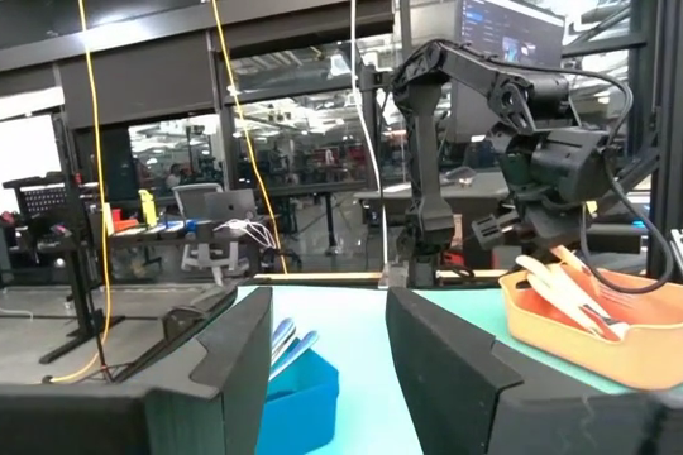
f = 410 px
Q1. How far away is the blue bin @ (x=296, y=430) from the hand's fingertips? Reply in plain English.
A1. It's 30.4 centimeters.

